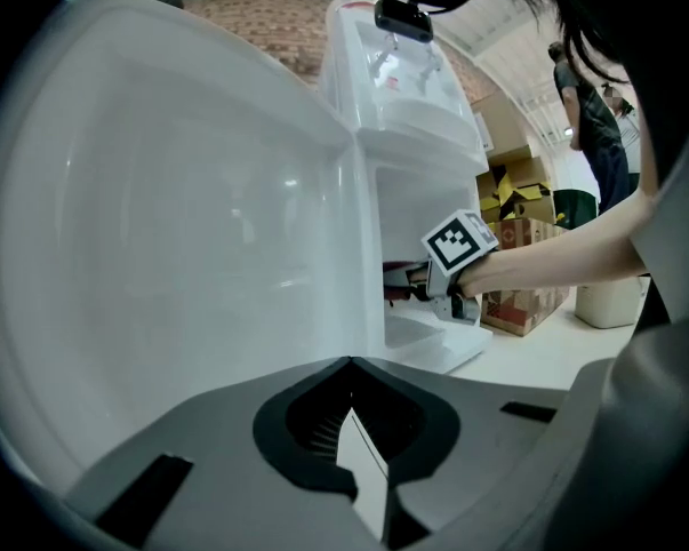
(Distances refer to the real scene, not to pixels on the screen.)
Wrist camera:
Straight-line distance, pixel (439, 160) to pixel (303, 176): 237 millimeters.
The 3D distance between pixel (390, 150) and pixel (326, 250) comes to 178 millimeters.
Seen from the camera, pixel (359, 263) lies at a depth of 191 millimeters.
